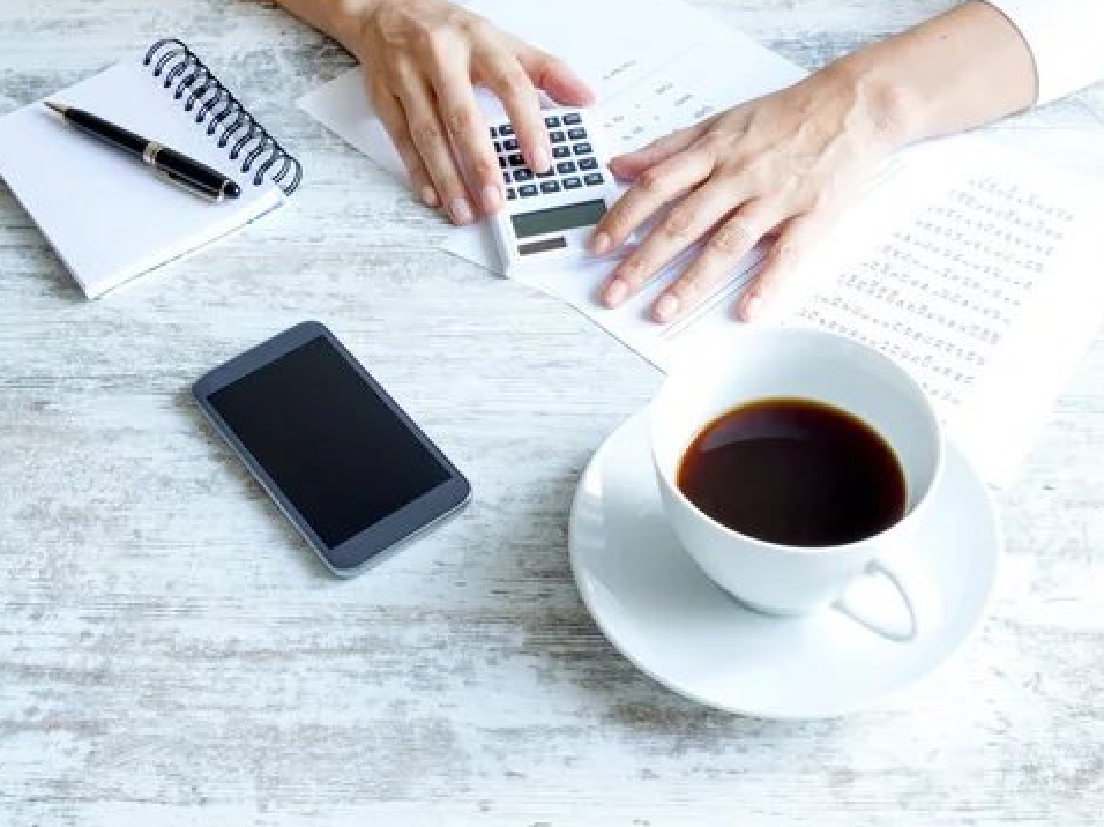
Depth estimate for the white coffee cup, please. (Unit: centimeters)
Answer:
78.6 centimeters
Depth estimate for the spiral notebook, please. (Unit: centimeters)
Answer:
94.2 centimeters
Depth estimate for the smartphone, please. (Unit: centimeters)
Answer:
84.2 centimeters
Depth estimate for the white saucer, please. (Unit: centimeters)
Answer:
77.1 centimeters
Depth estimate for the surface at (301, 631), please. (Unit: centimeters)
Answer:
79.8 centimeters
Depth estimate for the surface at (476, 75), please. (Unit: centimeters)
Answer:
99.3 centimeters
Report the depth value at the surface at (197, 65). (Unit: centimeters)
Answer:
100.4 centimeters
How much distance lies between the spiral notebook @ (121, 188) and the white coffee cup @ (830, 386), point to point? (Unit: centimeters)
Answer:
36.3 centimeters
